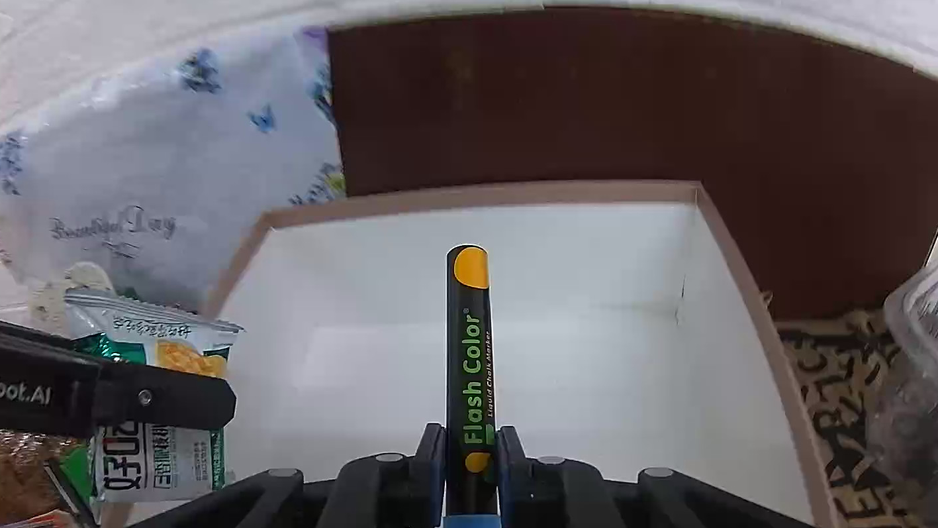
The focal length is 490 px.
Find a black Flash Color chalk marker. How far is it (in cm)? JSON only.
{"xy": [470, 373], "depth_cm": 13.6}
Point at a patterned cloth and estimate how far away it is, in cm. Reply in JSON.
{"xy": [842, 361], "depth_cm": 30.8}
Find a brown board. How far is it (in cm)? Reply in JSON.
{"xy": [827, 152], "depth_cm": 25.4}
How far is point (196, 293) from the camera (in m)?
0.38
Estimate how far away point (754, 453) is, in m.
0.20
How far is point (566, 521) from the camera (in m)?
0.07
